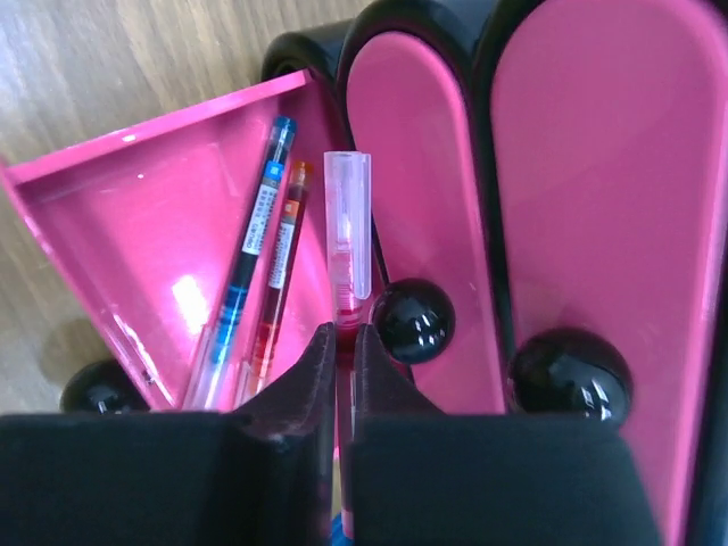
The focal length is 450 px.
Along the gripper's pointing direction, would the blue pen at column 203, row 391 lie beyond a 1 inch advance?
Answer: no
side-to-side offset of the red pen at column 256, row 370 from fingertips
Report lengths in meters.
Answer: left by 0.047 meters
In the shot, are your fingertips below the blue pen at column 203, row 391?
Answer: no
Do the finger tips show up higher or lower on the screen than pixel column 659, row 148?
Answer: lower
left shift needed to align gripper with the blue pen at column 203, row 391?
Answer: yes
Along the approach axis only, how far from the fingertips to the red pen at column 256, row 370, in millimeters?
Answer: 23 millimeters
